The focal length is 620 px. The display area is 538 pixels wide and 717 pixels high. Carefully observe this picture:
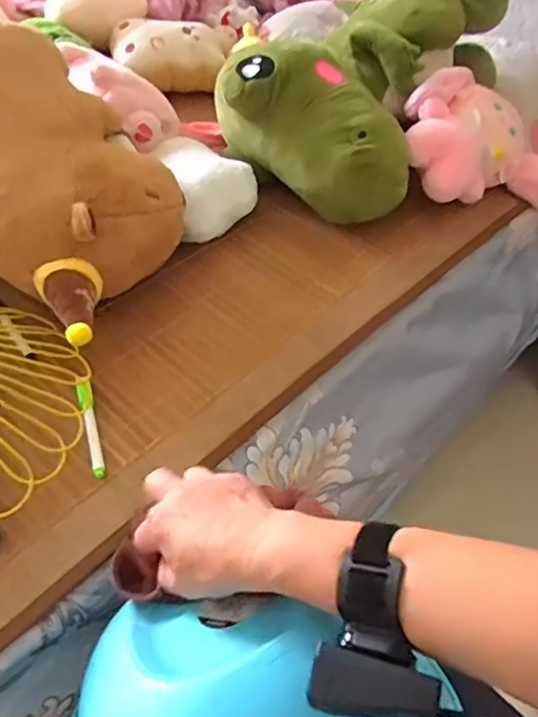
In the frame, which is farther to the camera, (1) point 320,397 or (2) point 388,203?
(2) point 388,203

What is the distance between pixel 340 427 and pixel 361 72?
0.506 m

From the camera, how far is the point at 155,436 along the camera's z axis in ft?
1.898

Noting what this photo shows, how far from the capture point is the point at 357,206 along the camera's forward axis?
0.724 metres

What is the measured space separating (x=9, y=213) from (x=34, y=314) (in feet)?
0.415

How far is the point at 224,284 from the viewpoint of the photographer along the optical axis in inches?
28.70

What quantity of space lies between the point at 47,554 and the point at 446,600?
1.071 ft

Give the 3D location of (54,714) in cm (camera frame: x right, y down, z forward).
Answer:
(-17.3, 28.8, 50.0)

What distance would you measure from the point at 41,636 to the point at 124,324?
31.7 centimetres

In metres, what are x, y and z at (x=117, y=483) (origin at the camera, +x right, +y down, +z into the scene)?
(-0.133, 0.109, 0.541)

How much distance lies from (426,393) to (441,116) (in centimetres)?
36.8

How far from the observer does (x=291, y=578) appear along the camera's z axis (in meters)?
0.366

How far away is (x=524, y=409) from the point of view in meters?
1.310

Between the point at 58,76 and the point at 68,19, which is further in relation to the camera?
the point at 68,19

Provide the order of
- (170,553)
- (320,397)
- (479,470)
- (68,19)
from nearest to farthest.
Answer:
(170,553), (320,397), (68,19), (479,470)

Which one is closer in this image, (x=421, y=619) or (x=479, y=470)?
(x=421, y=619)

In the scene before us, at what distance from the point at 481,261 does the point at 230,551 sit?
0.606m

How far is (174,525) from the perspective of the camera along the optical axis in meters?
0.412

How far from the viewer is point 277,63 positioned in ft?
2.500

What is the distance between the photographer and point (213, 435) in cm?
58.7

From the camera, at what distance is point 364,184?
69.5cm

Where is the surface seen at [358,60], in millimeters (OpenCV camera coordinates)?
(124, -414, 850)

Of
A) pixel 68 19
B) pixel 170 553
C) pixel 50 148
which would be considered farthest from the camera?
pixel 68 19
